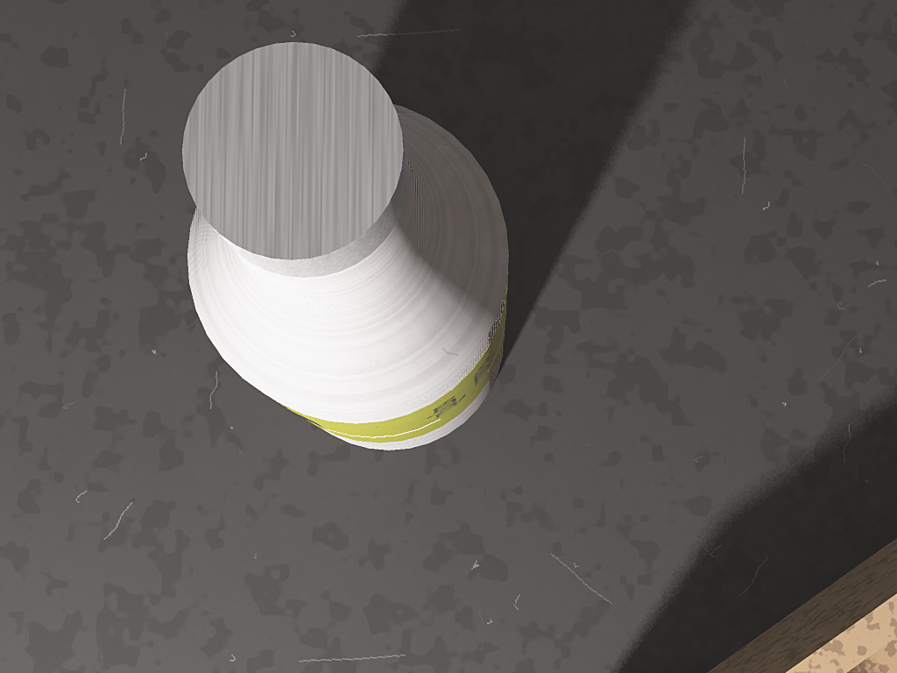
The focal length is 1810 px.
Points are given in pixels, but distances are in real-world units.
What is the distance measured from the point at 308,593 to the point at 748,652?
0.113 meters

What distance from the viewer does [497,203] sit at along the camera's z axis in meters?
0.336

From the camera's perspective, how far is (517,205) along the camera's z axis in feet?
1.566

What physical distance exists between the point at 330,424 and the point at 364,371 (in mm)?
55

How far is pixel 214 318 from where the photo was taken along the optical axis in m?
0.327

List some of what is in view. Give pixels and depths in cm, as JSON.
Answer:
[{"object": "bottle", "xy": [343, 248], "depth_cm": 24.4}]

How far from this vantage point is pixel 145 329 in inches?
18.75

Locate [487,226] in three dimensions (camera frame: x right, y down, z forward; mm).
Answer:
(7, -20, 327)

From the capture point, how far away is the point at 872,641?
389 millimetres

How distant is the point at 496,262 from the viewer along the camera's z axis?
330 mm

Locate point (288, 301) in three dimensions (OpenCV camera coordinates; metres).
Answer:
(-0.026, -0.006, 0.290)

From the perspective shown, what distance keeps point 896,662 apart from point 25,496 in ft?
0.748

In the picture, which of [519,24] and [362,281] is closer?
[362,281]

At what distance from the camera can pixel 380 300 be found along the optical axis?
297 millimetres

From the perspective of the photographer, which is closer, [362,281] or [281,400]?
[362,281]

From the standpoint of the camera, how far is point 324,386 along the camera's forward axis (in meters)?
0.323

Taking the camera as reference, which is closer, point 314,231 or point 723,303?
point 314,231
